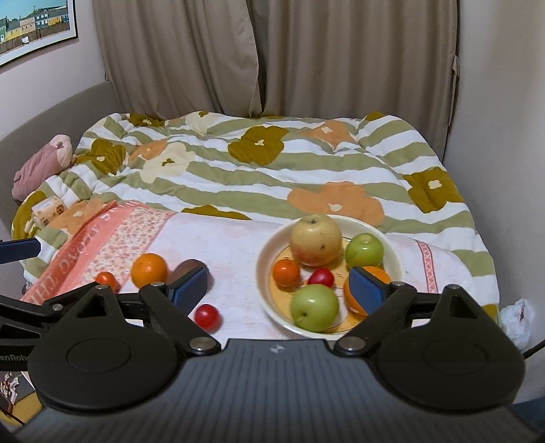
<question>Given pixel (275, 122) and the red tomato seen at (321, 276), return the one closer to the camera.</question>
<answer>The red tomato seen at (321, 276).</answer>
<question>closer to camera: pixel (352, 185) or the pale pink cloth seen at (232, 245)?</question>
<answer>The pale pink cloth seen at (232, 245).</answer>
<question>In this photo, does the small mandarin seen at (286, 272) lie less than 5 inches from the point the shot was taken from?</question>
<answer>No.</answer>
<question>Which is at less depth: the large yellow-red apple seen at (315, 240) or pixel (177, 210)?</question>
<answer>The large yellow-red apple seen at (315, 240).</answer>
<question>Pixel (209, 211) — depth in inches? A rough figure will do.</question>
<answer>30 inches.</answer>
